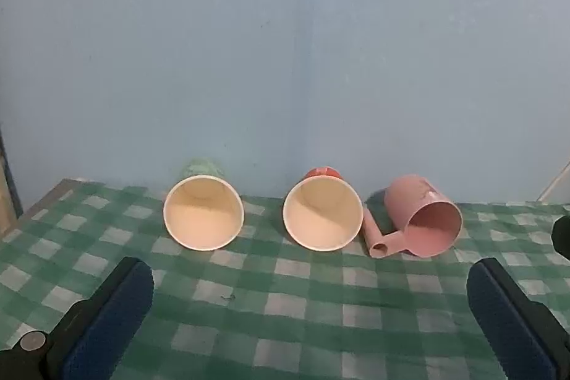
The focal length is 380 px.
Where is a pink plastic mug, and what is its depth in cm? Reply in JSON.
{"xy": [435, 216], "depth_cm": 44.4}
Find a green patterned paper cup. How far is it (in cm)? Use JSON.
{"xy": [202, 210], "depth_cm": 42.9}
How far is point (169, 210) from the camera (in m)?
0.381
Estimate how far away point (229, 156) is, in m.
0.520
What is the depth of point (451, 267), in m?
0.398
